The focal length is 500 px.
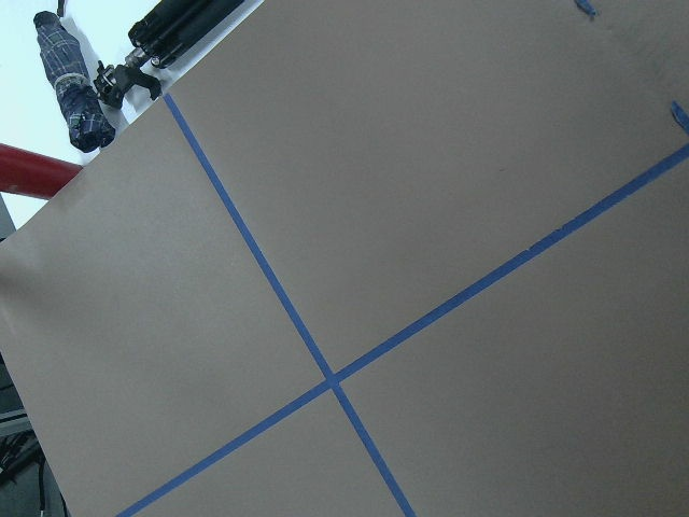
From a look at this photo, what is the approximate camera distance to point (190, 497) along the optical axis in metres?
0.581

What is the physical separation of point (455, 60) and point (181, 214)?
35.4 centimetres

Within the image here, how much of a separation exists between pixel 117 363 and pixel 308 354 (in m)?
0.259

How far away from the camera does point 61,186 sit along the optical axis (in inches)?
27.98

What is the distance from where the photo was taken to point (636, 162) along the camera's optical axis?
0.440 meters

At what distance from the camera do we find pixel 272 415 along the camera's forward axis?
0.550 m

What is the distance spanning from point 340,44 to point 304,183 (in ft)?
0.505

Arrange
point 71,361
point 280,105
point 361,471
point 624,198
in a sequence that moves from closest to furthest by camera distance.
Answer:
point 624,198 < point 361,471 < point 280,105 < point 71,361

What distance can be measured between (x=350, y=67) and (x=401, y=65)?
0.055 m

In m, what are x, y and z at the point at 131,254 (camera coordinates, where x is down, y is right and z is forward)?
(-0.008, -0.265, 0.624)

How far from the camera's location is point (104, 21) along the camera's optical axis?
2.496ft

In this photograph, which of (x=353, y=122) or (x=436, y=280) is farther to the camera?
(x=353, y=122)

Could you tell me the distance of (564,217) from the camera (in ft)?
1.505

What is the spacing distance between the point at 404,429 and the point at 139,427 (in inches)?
12.97

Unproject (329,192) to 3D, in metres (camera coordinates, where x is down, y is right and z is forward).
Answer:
(-0.074, -0.016, 0.538)

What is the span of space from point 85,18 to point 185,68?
0.696 feet

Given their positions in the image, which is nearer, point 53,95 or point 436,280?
point 436,280

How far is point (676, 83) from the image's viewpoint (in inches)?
17.01

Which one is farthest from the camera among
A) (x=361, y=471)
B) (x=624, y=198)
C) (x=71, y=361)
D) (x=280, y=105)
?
(x=71, y=361)

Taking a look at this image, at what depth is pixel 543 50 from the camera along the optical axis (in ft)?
1.544

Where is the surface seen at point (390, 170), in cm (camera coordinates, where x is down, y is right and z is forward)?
(-9.4, 4.7, 51.6)

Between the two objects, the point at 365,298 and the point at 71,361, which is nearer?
the point at 365,298

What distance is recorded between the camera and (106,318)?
633mm
